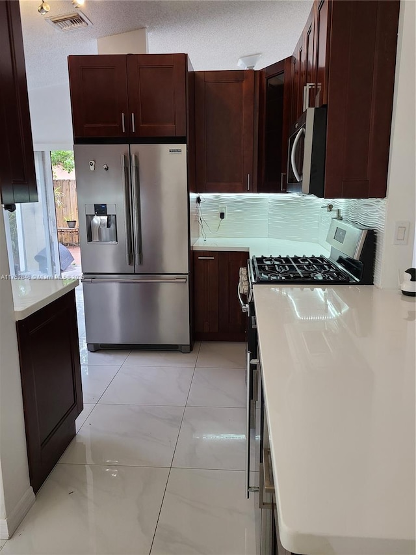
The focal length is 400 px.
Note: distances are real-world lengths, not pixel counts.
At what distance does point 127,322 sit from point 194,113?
6.13 feet

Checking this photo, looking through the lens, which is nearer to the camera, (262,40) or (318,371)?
(318,371)

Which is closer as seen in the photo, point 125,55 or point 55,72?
point 125,55

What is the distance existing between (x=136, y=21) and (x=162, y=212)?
1548 millimetres

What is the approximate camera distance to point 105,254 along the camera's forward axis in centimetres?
334

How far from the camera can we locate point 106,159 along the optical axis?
3186 millimetres

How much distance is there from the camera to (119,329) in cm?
349

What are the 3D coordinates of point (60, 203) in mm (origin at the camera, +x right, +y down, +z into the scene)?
(-2149, -1072, 5902)

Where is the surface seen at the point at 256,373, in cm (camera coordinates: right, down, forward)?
(21, 41, 173)

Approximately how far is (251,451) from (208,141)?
251cm

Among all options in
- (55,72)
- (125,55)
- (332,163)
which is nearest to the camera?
(332,163)

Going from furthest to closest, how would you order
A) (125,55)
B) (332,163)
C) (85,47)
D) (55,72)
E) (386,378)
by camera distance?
1. (55,72)
2. (85,47)
3. (125,55)
4. (332,163)
5. (386,378)

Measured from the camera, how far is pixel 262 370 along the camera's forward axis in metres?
1.11

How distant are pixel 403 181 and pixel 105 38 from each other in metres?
2.92

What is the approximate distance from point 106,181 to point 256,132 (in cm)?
133

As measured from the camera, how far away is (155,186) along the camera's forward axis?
321cm

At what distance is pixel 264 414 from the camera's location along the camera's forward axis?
129 cm

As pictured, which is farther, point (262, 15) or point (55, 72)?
point (55, 72)

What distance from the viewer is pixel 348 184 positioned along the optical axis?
6.35 feet

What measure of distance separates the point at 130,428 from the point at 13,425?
86 cm

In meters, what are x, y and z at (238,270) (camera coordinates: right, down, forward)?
(0.27, -0.06, 3.49)

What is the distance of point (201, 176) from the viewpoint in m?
3.58

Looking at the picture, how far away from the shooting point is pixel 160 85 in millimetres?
3115
